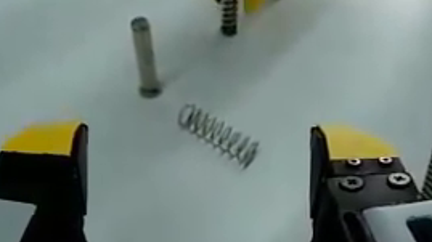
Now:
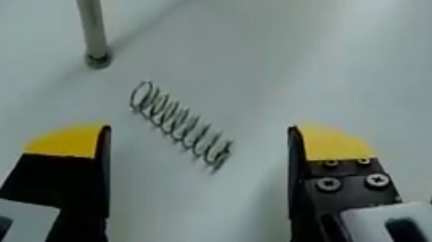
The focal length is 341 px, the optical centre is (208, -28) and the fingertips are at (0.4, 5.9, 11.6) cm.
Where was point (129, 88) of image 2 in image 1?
[176, 111]
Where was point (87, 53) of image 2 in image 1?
[140, 87]
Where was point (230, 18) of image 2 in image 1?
[255, 55]
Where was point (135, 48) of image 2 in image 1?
[181, 82]
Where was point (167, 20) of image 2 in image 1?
[206, 59]
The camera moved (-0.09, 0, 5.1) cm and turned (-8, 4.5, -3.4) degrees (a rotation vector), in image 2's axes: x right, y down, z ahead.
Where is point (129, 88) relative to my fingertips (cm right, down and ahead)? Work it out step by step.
Match in image 1: (176, 111)
Lens distortion: too large to triangulate
Estimated depth ≈ 16.5 cm
Right of the camera ≈ -4.1 cm
Down from the camera ≈ 6.0 cm
Offset = (right, down, depth) − fingertips = (-4.1, 6.0, 16.5) − (0.4, 5.9, 11.6) = (-4.5, 0.1, 4.9) cm
Would closing now pinch that exact spot? no
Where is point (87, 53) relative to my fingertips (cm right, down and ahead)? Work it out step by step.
Match in image 1: (140, 87)
Lens distortion: too large to triangulate
Estimated depth ≈ 17.7 cm
Right of the camera ≈ -6.7 cm
Down from the camera ≈ 4.5 cm
Offset = (right, down, depth) − fingertips = (-6.7, 4.5, 17.7) − (0.4, 5.9, 11.6) = (-7.1, -1.4, 6.1) cm
Would closing now pinch that exact spot? no
